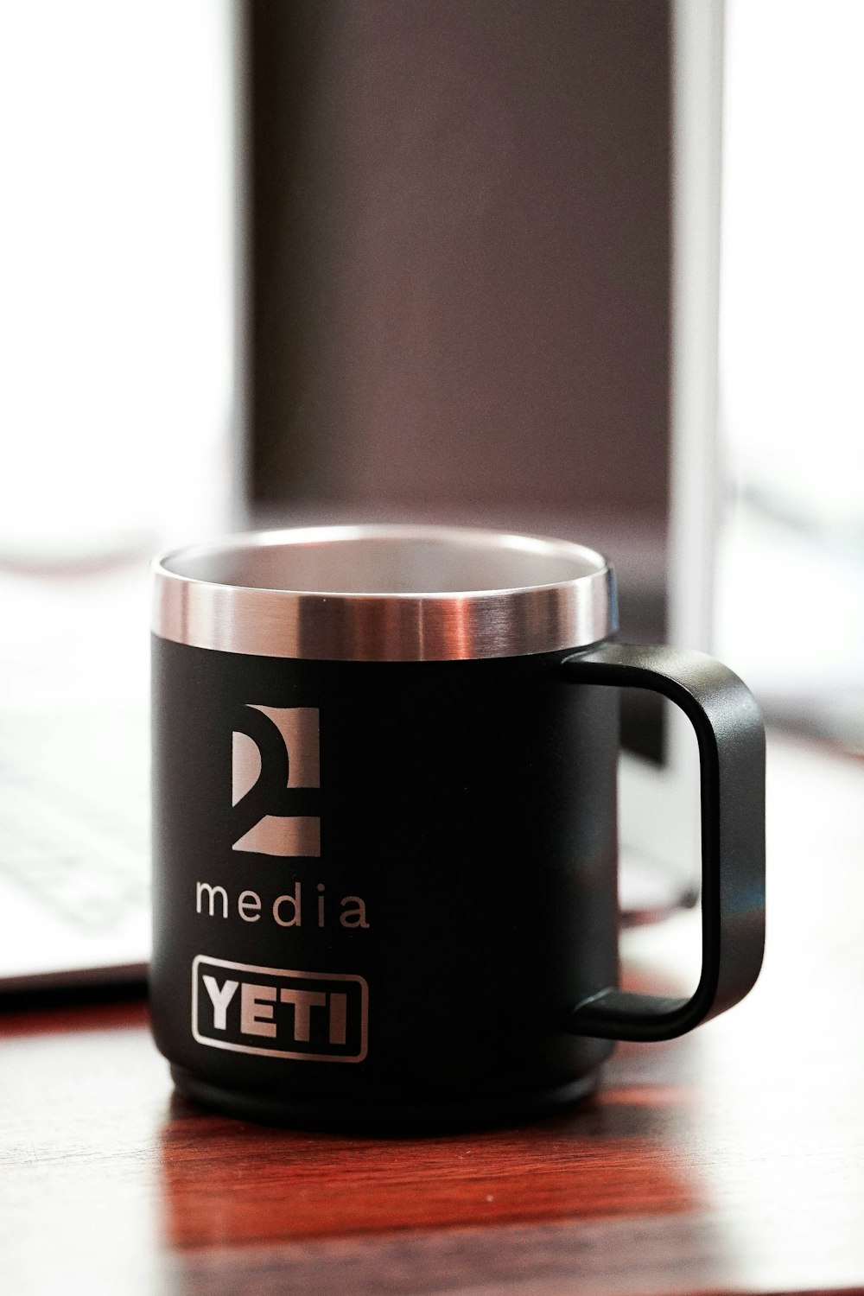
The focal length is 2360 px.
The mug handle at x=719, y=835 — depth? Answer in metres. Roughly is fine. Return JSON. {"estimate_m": 0.44}
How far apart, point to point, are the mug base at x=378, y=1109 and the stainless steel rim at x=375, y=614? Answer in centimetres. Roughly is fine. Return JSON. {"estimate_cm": 10}
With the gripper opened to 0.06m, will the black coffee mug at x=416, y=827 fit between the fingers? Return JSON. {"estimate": false}
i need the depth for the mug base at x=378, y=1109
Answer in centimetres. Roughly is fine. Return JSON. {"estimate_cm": 45}
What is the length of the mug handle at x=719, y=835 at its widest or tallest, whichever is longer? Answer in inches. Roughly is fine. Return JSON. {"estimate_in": 3}
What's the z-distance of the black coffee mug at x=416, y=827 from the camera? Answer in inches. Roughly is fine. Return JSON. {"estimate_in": 18}
